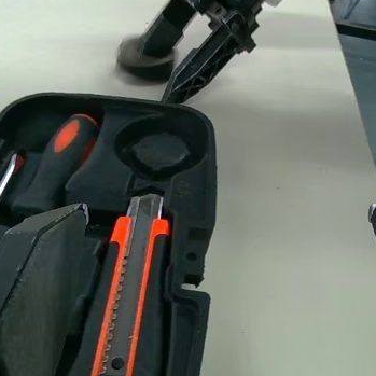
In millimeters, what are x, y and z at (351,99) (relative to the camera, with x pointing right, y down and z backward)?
(135, -73, -348)

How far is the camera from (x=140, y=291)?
0.195m

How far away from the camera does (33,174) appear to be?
0.251m

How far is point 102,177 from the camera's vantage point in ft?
0.798

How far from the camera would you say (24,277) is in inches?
2.67

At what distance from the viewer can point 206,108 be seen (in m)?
0.328

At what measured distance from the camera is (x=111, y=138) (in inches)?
10.49

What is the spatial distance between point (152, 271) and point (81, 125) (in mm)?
117

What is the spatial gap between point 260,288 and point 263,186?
0.250ft

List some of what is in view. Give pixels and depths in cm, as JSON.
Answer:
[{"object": "utility knife", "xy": [123, 351], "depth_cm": 17.5}]

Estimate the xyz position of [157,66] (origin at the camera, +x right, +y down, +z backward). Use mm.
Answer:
(-24, -99, -349)

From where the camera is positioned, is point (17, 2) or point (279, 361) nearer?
point (279, 361)

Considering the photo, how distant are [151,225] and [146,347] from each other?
2.59 inches

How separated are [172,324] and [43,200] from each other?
3.91 inches

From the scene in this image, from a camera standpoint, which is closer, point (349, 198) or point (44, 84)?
point (349, 198)

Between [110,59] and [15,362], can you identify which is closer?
[15,362]

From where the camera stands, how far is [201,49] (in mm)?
312

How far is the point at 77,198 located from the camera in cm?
23.5
